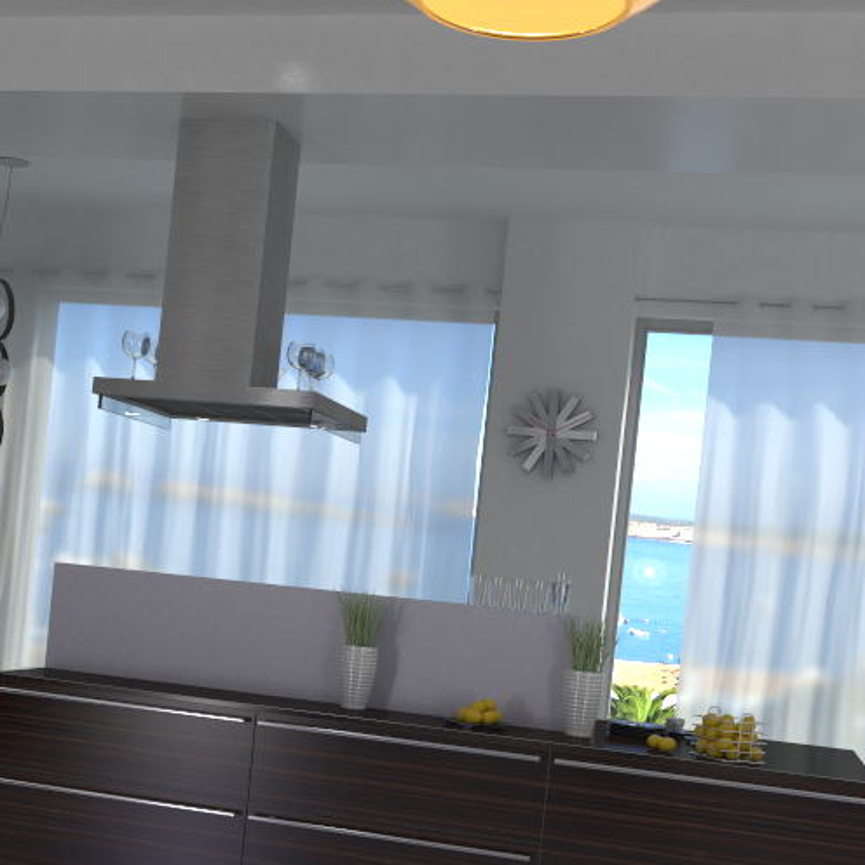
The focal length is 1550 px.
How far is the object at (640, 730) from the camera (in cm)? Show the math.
Edge pixels: (607, 729), (666, 729)
Physical size ≈ 23.3 cm
Size in pixels = 666 − 607 = 59 px
Distance from the camera = focal length × physical size / size in pixels = 1550 × 23.3 / 59 = 612.1 cm
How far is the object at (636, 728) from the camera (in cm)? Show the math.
Edge pixels: (607, 728), (666, 728)
Physical size ≈ 23.4 cm
Size in pixels = 666 − 607 = 59 px
Distance from the camera = focal length × physical size / size in pixels = 1550 × 23.4 / 59 = 614.7 cm
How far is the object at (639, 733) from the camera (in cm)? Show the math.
Edge pixels: (607, 730), (665, 734)
Physical size ≈ 23.0 cm
Size in pixels = √((665 − 607)² + (734 − 730)²) = 58 px
Distance from the camera = focal length × physical size / size in pixels = 1550 × 23.0 / 58 = 614.7 cm
